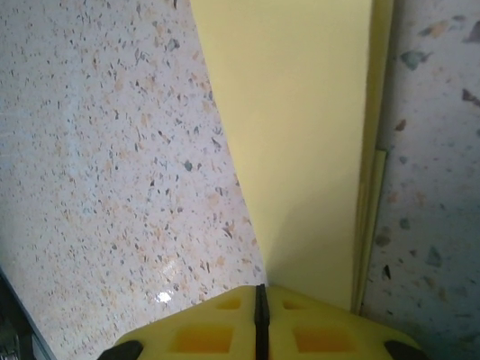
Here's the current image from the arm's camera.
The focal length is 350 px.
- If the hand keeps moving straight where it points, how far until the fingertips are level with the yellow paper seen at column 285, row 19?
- 0.5 inches
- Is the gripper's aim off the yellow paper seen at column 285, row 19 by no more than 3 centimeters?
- no
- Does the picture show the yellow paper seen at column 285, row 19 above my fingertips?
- yes
